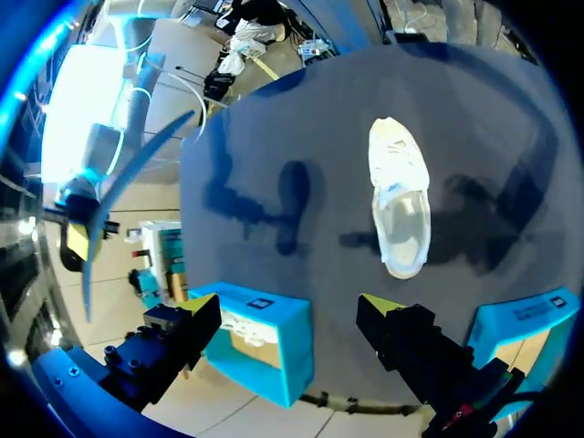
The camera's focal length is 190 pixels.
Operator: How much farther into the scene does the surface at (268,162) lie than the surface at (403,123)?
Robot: Close to 19.3 cm.
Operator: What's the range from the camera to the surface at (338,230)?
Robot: Depth: 40.6 cm.
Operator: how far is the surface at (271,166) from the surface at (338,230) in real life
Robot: 24.6 cm or so.
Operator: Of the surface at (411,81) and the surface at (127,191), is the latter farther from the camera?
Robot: Yes
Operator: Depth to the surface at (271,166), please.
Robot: Close to 49.8 cm.
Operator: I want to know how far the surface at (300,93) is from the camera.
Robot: Maybe 43.6 cm.
